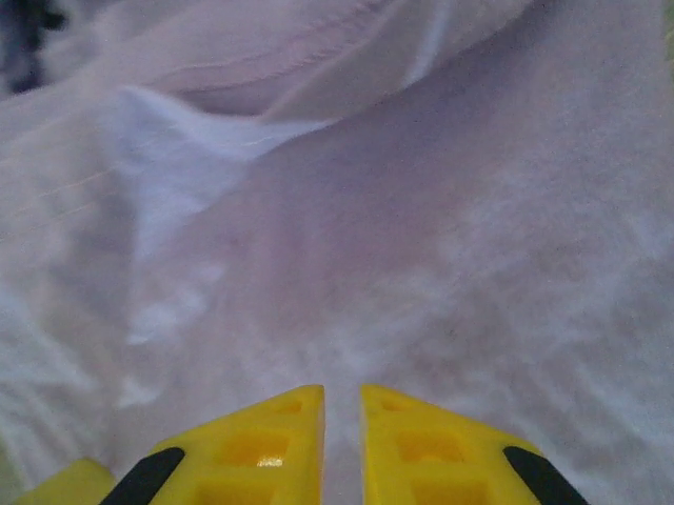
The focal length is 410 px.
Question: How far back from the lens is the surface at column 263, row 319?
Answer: Somewhere near 5.4 inches.

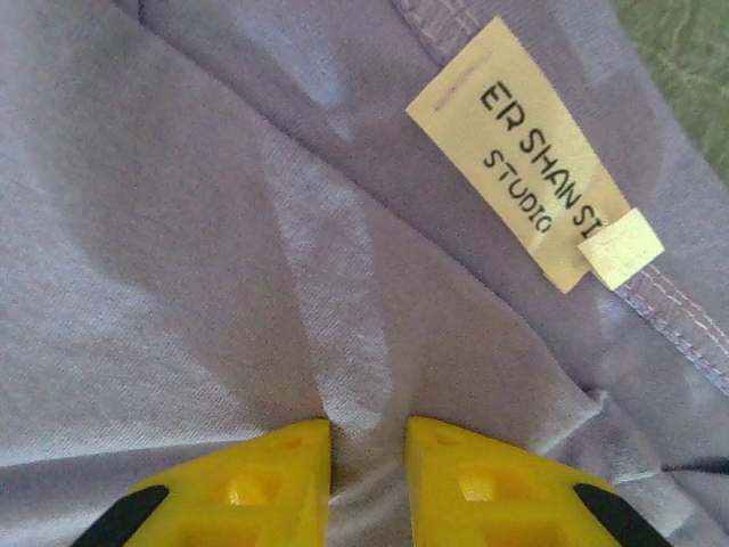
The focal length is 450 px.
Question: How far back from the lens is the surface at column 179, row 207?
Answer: Somewhere near 2.9 inches.

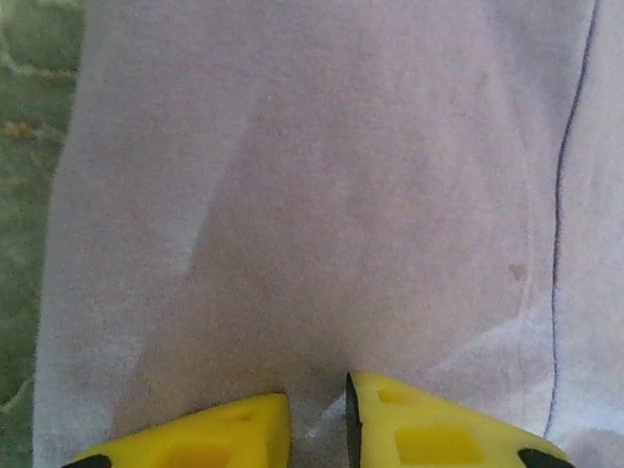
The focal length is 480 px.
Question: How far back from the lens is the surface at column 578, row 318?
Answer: Somewhere near 4.7 inches.

